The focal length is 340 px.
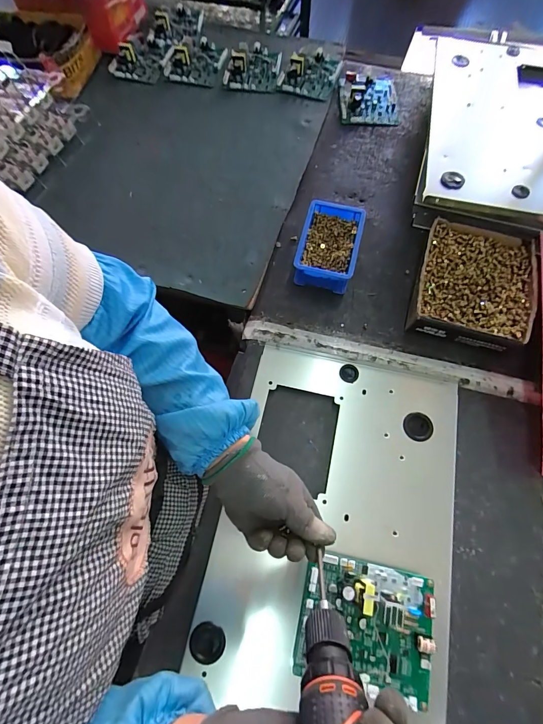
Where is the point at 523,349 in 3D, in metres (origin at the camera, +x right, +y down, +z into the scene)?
(0.389, -0.018, 0.522)

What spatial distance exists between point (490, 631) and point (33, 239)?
0.636 m

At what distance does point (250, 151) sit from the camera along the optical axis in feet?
2.484

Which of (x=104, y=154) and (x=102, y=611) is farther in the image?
(x=104, y=154)

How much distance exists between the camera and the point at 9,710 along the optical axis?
6.51 inches

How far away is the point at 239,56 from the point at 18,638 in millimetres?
1111

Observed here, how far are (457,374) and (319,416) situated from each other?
23.8cm

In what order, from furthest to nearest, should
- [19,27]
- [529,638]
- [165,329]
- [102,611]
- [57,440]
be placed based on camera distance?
[19,27], [529,638], [165,329], [102,611], [57,440]

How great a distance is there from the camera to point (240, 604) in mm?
513

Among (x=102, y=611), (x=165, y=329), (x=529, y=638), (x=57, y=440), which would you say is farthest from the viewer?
(x=529, y=638)

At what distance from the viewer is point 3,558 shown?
165mm

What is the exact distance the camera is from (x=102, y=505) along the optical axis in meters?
0.210

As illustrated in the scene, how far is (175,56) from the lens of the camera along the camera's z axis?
0.905 meters

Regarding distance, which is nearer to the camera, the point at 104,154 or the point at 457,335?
the point at 457,335

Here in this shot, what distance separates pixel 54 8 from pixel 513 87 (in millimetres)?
1178

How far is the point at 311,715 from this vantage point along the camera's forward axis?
0.190 m

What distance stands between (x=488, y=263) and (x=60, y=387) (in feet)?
2.132

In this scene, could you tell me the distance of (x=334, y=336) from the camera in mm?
579

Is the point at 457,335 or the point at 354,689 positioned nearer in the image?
the point at 354,689

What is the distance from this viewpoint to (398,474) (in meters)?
0.478

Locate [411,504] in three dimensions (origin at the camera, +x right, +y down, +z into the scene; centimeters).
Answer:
(19.3, 19.7, 46.4)

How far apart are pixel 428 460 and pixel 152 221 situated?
0.675 m

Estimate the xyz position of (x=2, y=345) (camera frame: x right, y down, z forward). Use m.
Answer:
(-0.137, -0.008, 0.174)
